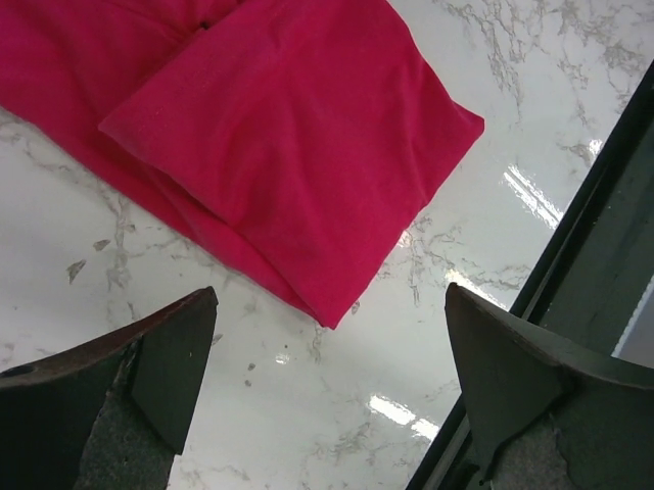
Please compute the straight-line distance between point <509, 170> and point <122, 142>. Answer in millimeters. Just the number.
296

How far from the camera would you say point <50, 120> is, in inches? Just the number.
8.2

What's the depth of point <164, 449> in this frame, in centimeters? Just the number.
10.3

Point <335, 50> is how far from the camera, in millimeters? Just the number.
257

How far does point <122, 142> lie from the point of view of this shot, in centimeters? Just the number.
19.1

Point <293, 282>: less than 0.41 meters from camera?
Yes.

